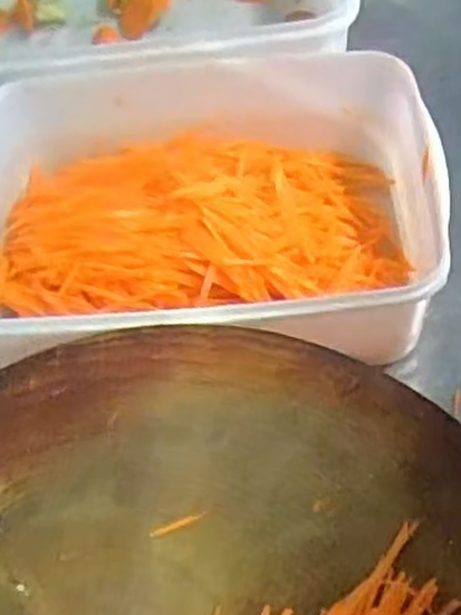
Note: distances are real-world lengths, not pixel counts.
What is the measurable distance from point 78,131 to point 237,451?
0.329 metres

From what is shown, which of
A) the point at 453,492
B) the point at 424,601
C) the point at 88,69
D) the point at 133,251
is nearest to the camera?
the point at 424,601

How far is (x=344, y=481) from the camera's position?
423 millimetres

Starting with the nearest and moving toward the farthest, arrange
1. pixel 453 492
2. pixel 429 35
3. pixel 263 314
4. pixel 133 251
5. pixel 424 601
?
pixel 424 601 < pixel 453 492 < pixel 263 314 < pixel 133 251 < pixel 429 35

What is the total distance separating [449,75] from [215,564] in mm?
499

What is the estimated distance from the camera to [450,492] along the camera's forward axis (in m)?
0.412

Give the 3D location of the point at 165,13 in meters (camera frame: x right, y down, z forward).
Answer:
(-0.061, -0.280, 0.806)

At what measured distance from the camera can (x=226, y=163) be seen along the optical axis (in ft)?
2.077

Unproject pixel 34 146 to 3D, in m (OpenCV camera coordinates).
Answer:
(-0.154, -0.126, 0.662)

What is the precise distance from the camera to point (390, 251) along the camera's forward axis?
61.5 cm

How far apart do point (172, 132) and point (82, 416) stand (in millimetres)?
286

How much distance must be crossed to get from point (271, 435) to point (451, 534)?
107 mm

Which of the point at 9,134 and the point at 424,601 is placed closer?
the point at 424,601

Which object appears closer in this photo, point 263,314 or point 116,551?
point 116,551

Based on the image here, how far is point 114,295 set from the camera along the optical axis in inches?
21.97

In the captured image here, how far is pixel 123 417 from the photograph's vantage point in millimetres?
458

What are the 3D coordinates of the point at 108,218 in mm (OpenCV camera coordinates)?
(-82, -60, 565)

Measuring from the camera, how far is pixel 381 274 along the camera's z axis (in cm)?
57.9

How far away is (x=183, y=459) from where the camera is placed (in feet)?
1.449

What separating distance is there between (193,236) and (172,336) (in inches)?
3.51

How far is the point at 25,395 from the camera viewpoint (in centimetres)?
47.6

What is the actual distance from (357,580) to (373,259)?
0.263 meters

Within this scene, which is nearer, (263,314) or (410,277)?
(263,314)
